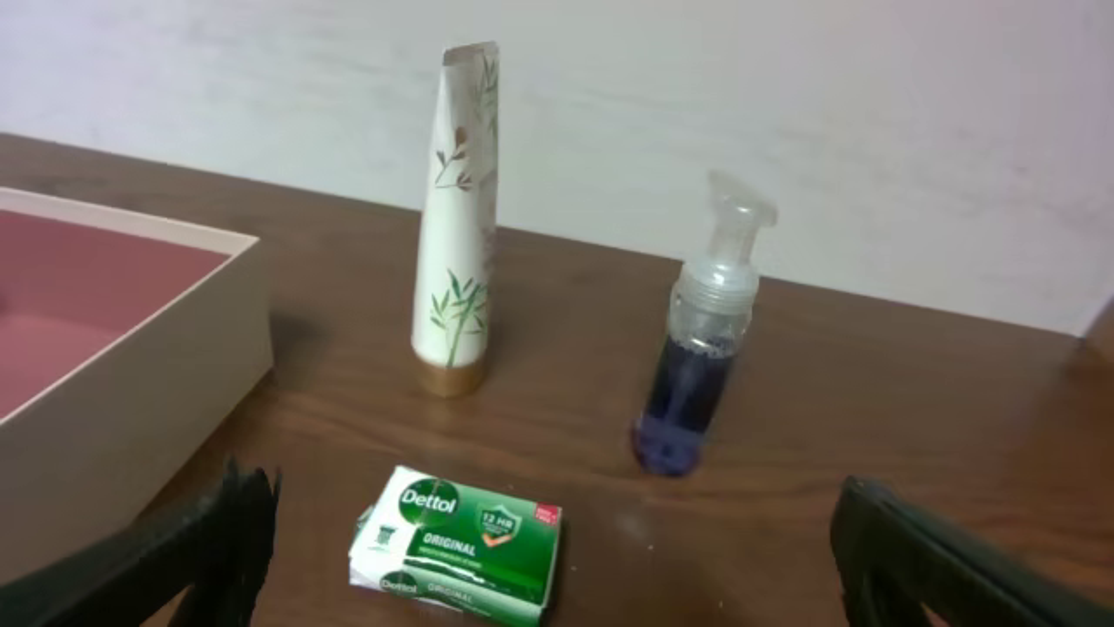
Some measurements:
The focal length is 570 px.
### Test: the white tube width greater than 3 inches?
nope

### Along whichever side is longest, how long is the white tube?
about 8.2 inches

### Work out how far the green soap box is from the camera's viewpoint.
about 9.8 inches

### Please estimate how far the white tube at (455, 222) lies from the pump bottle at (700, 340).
about 5.8 inches

